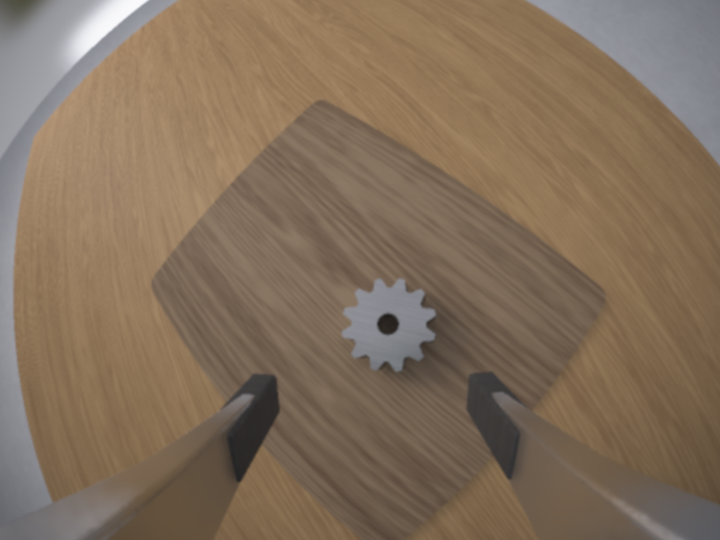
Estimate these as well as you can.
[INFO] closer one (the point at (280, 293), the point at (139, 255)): The point at (280, 293).
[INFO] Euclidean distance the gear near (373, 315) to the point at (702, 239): 27cm.
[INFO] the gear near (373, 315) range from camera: 19cm.
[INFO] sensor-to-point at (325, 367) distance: 21cm.
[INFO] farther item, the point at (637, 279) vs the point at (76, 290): The point at (76, 290).
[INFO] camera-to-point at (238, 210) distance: 26cm.
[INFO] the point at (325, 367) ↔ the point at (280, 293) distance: 6cm.
